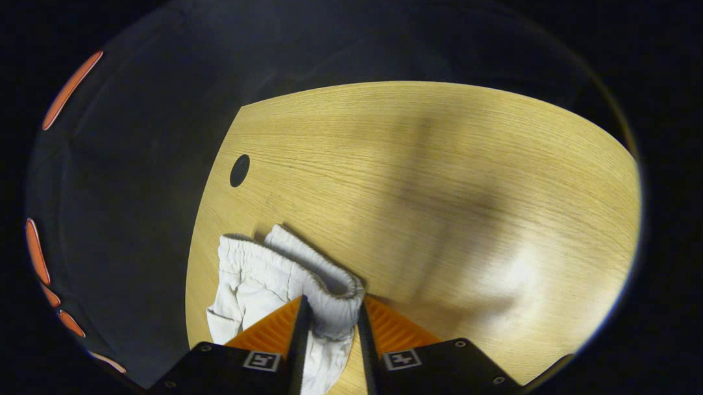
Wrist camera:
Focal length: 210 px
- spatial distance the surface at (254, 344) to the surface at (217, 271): 10.1 in
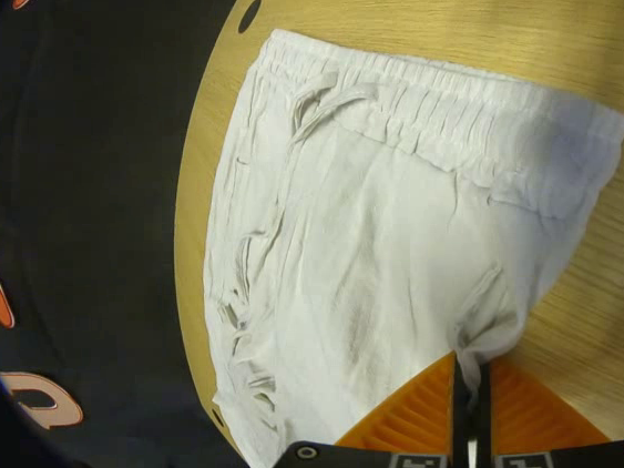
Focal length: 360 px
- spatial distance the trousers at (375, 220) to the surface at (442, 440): 4.5 in
